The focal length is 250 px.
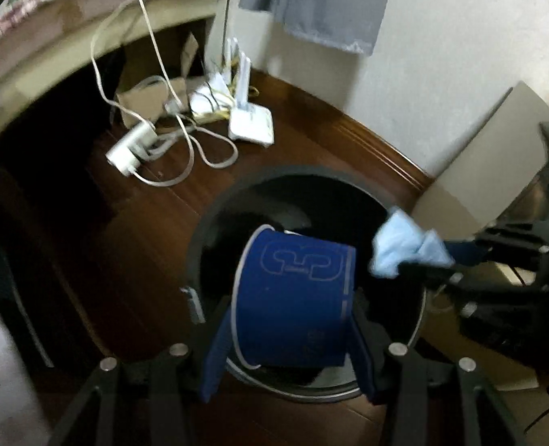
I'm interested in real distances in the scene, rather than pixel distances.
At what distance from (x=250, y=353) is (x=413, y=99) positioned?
60.2cm

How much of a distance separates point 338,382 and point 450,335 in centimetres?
31.8

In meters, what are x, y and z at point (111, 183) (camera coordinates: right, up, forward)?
(-0.396, 0.102, 0.502)

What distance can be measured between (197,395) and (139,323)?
0.407m

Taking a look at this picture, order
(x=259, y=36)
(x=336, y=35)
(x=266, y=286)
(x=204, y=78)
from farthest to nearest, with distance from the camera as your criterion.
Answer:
(x=204, y=78) > (x=259, y=36) > (x=336, y=35) > (x=266, y=286)

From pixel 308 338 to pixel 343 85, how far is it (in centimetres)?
63.9

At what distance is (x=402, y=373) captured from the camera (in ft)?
0.191

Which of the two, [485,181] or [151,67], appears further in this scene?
[151,67]

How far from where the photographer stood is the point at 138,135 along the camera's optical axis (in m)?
0.505

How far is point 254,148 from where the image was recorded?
23.90 inches

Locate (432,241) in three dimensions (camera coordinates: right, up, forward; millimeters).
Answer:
(113, -12, 151)

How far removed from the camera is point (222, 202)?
23.7 centimetres

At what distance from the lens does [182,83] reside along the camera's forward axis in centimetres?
57.1

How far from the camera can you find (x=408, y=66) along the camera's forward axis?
411 millimetres

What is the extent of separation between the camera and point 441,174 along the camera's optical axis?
20.74 inches

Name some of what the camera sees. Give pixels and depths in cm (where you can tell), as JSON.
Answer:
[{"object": "grey cloth", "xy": [318, 5]}, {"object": "dark wooden floor", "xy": [294, 134], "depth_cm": 65.6}, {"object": "white router", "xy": [252, 124], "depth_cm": 59.4}, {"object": "round black bin", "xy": [213, 223], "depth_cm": 23.1}, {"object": "white power strip", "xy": [132, 146], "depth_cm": 49.9}, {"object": "blue paper cup", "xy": [294, 299], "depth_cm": 10.1}]

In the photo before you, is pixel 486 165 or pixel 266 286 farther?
pixel 486 165

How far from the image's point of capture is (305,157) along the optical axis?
2.034 ft
